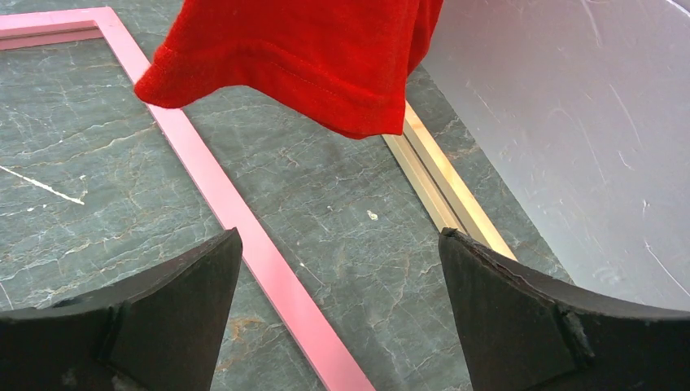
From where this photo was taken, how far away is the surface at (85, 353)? 0.060 meters
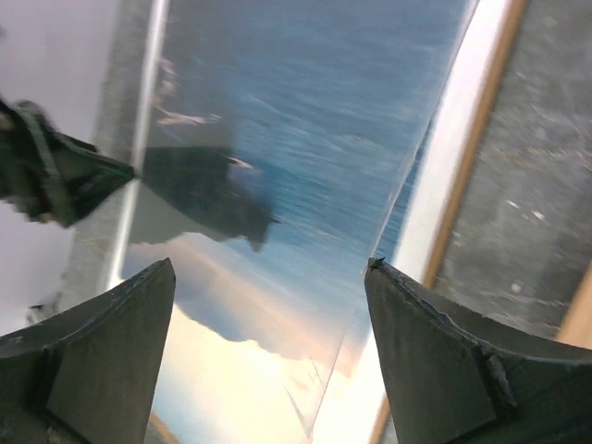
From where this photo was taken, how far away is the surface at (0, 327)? 0.542 meters
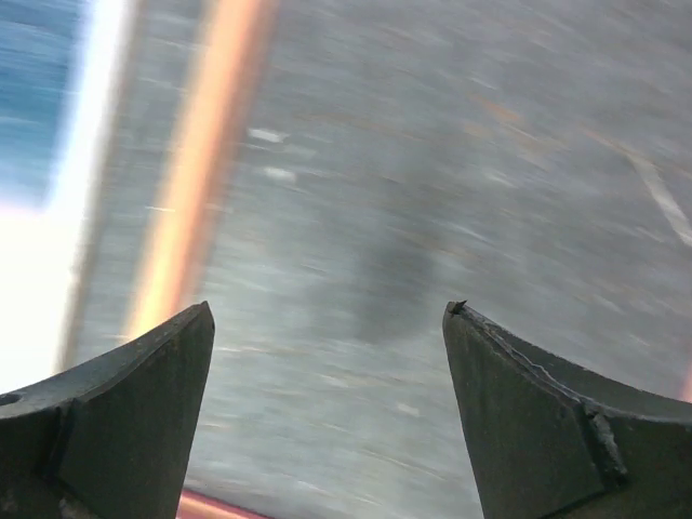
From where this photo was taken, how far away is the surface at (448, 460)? 0.277 meters
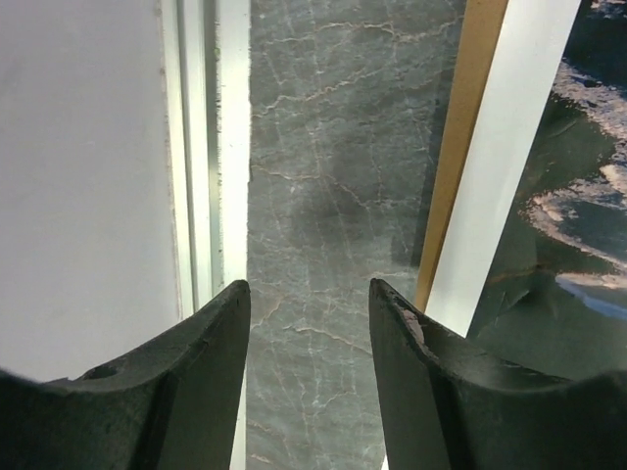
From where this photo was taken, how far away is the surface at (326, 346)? 0.192 meters
